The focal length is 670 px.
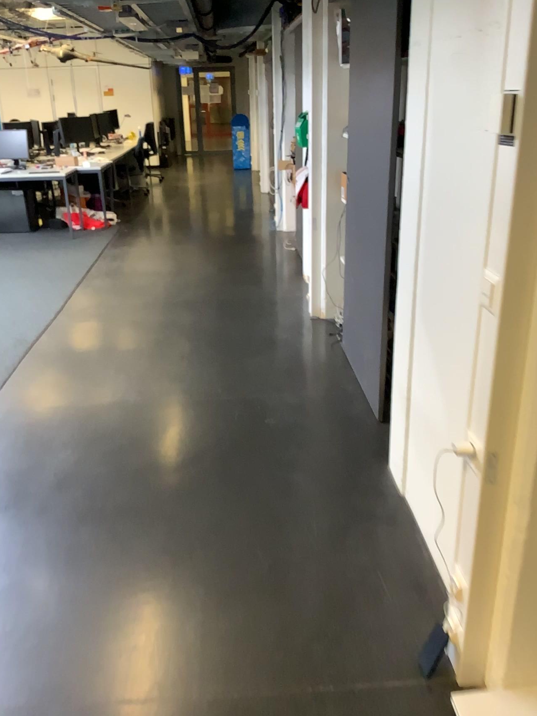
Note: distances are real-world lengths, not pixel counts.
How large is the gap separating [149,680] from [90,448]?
142cm

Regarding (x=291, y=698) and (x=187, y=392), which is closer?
(x=291, y=698)

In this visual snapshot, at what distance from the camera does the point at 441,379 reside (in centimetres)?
217

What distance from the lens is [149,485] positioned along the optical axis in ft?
9.28

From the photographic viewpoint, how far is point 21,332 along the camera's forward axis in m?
4.62

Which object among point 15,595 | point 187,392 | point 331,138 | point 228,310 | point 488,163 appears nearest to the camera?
point 488,163

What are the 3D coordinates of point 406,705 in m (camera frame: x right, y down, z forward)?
(0.37, 0.93, 1.80)

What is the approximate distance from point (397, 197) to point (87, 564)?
6.14ft

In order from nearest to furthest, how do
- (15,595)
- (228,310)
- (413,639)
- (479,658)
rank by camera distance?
(479,658)
(413,639)
(15,595)
(228,310)

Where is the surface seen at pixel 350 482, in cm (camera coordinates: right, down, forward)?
(34, 52, 282)

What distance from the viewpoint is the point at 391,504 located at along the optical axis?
2.65m

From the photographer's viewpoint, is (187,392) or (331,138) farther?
(331,138)

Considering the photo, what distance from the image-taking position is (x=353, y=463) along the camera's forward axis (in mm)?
2955

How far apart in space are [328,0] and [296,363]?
2.16 m

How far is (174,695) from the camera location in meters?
1.84

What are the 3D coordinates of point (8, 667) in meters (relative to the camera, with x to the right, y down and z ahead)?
(-0.75, 0.89, 1.93)

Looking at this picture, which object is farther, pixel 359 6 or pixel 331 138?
pixel 331 138

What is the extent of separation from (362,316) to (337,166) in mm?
1369

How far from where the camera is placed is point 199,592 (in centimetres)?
222

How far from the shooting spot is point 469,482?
1.70 m

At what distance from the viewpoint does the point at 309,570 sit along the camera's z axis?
231cm

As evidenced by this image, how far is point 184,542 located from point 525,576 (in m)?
1.26

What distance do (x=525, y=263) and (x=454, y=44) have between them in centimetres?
82
